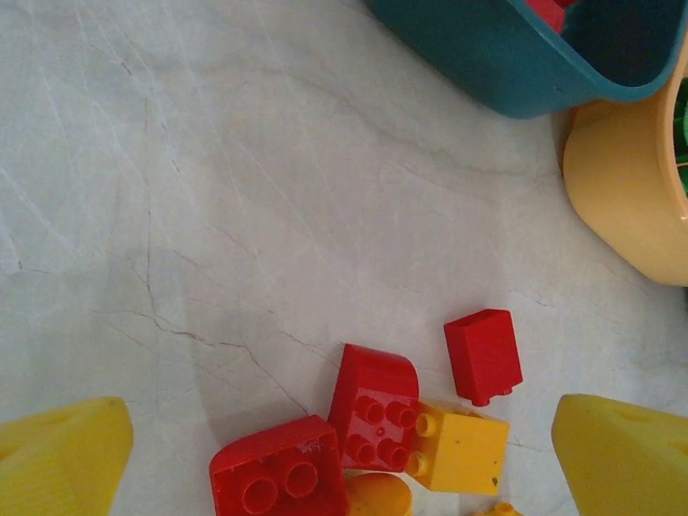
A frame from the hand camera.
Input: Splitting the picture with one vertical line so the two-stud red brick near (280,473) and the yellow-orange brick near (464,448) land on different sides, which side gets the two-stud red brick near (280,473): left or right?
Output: Left
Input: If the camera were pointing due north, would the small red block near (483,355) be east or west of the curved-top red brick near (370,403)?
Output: East
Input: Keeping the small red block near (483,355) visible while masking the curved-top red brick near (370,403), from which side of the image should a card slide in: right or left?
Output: Left
